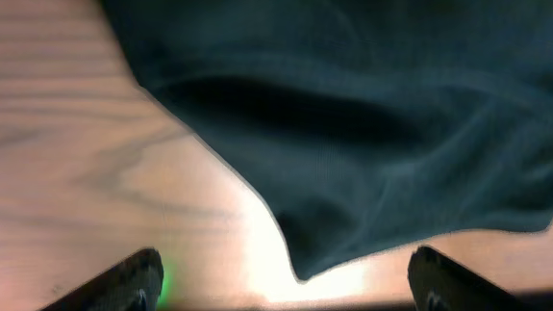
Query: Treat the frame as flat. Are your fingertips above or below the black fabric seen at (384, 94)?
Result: below
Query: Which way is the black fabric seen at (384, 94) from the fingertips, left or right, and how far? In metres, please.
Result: right: 0.039 metres
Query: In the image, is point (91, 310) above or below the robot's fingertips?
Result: below
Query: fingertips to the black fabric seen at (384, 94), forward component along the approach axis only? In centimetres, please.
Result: about 5.0 centimetres
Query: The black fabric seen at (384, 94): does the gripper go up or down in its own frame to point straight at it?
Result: up
